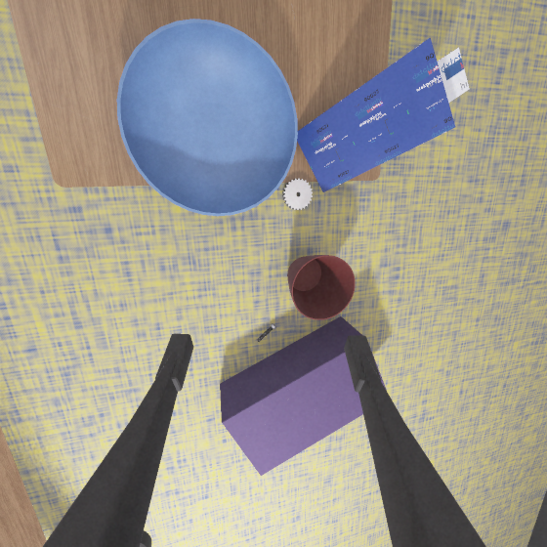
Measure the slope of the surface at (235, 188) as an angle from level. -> 34 deg
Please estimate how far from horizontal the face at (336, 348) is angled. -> 90 deg
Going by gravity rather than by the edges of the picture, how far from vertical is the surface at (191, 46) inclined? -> 36 deg
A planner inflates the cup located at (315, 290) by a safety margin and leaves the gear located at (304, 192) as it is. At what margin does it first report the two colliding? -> 6.3 cm
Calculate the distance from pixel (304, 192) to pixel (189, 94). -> 17.3 cm
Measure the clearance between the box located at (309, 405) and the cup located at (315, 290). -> 5.4 cm
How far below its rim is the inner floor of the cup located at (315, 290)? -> 6.8 cm
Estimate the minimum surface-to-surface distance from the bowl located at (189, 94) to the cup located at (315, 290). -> 8.6 cm
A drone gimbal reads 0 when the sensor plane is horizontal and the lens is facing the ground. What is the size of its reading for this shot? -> 20 deg
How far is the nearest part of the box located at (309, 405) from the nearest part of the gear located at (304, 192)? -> 18.4 cm
